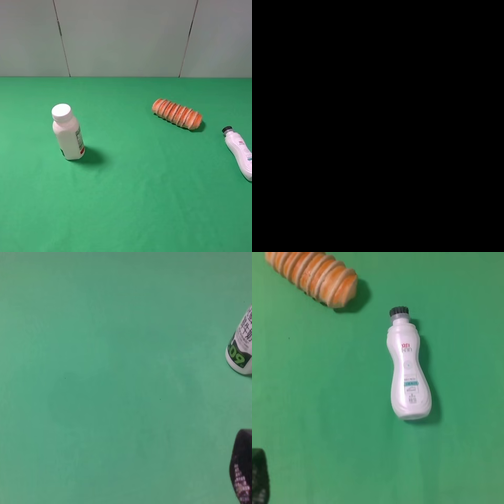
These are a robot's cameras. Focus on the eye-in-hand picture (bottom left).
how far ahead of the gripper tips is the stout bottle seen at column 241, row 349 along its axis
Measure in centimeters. about 25.5cm
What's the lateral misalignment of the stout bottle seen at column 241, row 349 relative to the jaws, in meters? 0.178m to the right
